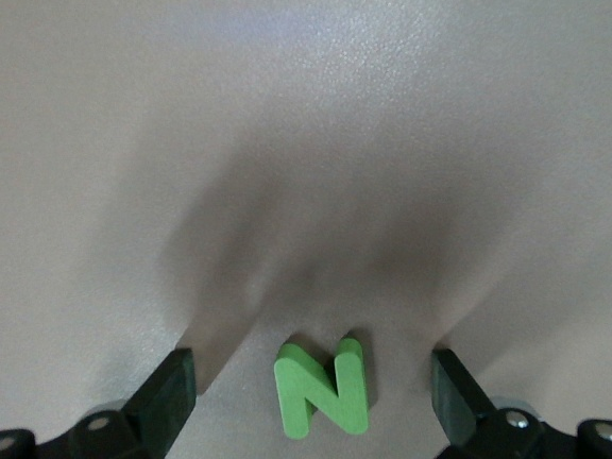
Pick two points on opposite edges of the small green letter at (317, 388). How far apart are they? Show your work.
True span: about 2.9 cm
Endpoints: (278, 392), (366, 384)
Span in pixels = sqrt((366 - 278)^2 + (392 - 384)^2) = 88 px
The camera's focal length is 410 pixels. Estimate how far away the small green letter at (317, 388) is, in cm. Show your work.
Depth = focal length * true span / span in pixels = 410 * 2.9 / 88 = 13.5 cm
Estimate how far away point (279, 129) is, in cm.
12.4
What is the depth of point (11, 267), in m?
0.136
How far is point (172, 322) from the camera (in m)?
0.139
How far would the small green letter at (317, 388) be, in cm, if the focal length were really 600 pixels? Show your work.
Depth = focal length * true span / span in pixels = 600 * 2.9 / 88 = 19.8 cm
